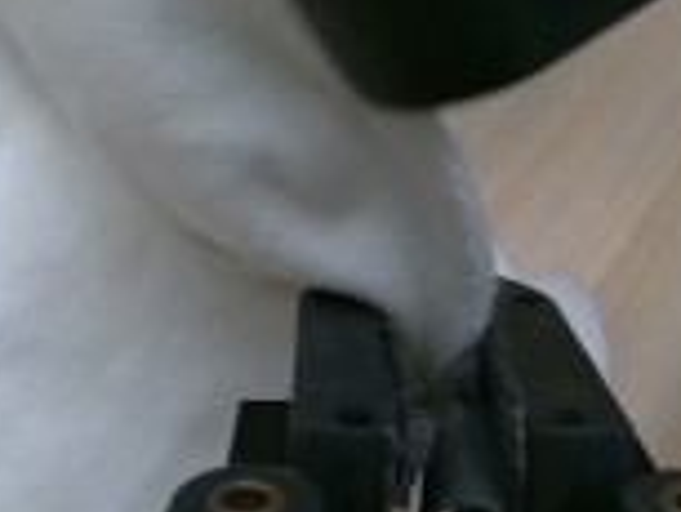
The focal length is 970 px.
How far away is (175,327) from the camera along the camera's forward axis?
3.85 inches

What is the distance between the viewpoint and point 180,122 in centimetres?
8.4

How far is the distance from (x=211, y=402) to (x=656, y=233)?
87mm

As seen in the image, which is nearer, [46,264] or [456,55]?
[456,55]

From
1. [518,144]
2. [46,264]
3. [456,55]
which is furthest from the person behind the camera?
[518,144]

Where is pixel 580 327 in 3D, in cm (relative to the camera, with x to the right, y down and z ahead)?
(3.5, 1.1, 14.2)

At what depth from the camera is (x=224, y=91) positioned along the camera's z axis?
8.3 cm

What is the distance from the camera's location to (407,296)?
89mm

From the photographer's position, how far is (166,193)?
89mm

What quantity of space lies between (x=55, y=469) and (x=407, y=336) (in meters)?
0.04

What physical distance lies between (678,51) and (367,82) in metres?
0.13

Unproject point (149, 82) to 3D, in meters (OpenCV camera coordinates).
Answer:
(-0.016, -0.015, 0.083)

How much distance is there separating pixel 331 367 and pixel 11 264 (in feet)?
0.13

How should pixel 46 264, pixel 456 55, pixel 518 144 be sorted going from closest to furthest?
pixel 456 55
pixel 46 264
pixel 518 144

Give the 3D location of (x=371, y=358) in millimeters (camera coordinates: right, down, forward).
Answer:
(3, 9, 82)

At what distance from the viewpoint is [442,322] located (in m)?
0.09

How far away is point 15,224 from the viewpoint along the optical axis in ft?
0.32

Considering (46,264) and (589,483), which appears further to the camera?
(46,264)

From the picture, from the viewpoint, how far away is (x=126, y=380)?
9.8 cm

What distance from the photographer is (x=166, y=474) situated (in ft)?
0.32

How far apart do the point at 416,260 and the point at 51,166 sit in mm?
38
